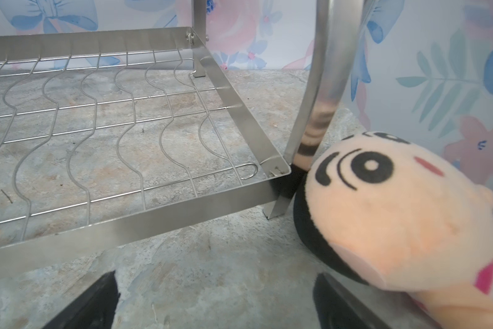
* **lateral correction for the dish rack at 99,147:** left
* **the pink plush doll at 394,217 fingertip range:** 3.9 inches
* **the dish rack offset from the jaw tips along pointing direction:** 6.5 inches
